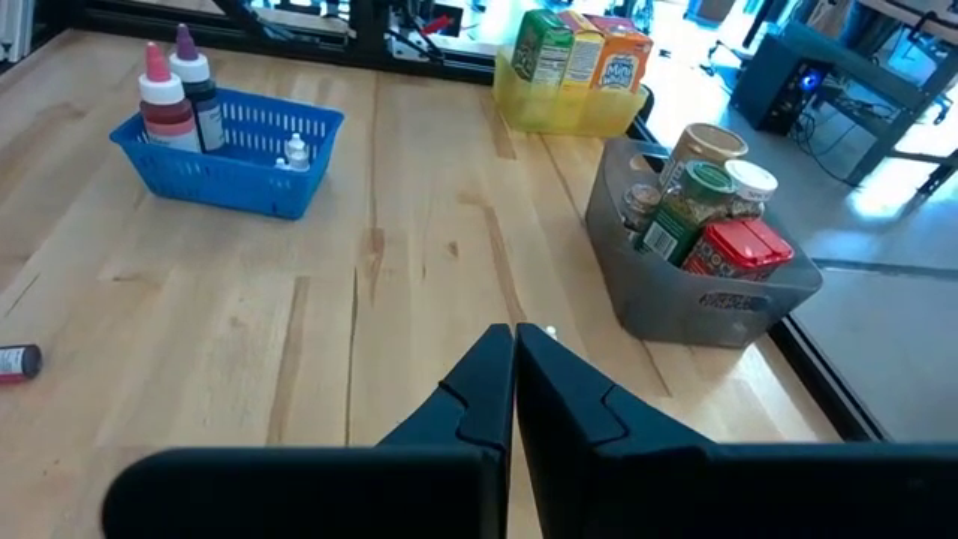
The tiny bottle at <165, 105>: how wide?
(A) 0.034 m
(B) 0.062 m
(A) 0.034 m
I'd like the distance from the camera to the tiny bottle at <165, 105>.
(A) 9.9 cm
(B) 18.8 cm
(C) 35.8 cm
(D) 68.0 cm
(C) 35.8 cm
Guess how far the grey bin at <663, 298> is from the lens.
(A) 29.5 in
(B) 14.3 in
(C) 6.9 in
(B) 14.3 in
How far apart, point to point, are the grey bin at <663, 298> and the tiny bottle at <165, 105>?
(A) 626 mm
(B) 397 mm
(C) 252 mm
(B) 397 mm
